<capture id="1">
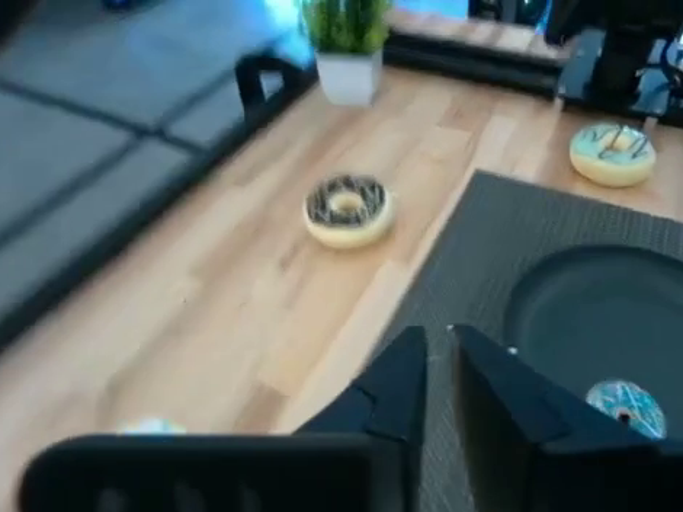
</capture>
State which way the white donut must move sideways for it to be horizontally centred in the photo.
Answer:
Left.
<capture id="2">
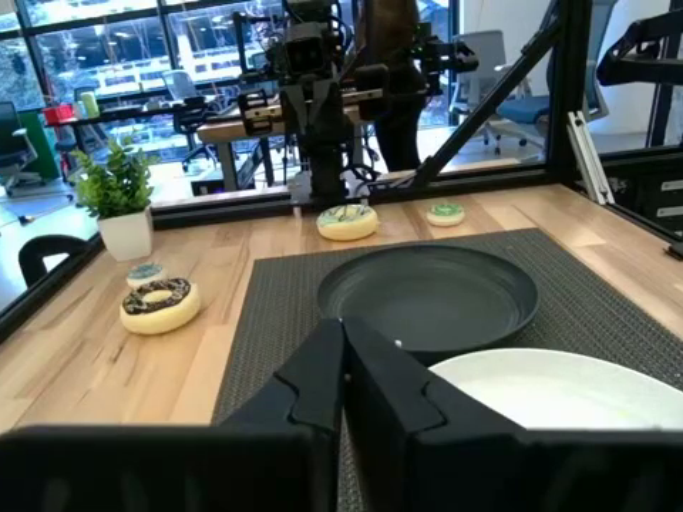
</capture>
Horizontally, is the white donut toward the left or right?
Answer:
Left.
